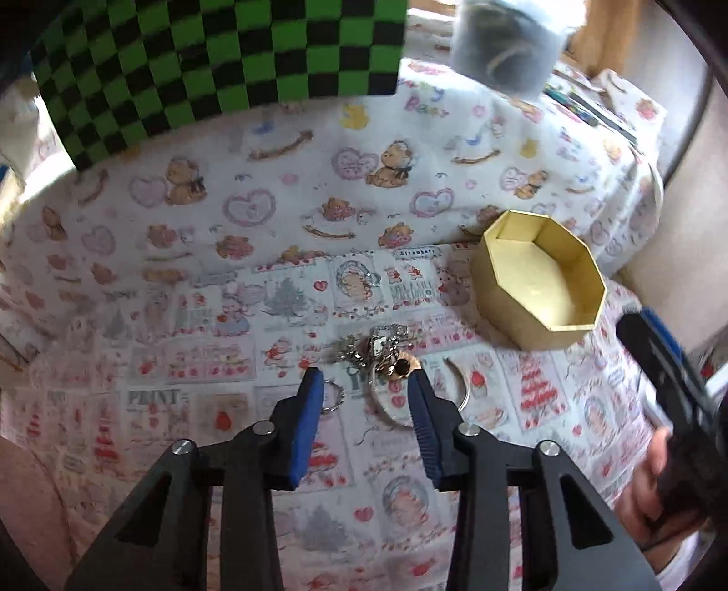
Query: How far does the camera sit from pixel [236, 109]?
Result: About 0.092 meters.
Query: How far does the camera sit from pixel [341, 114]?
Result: About 0.124 meters.
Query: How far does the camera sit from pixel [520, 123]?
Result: About 0.136 meters.
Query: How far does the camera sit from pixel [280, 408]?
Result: About 0.088 meters.
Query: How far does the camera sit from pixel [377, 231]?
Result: About 0.216 meters.
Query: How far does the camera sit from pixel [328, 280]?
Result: About 0.216 meters.
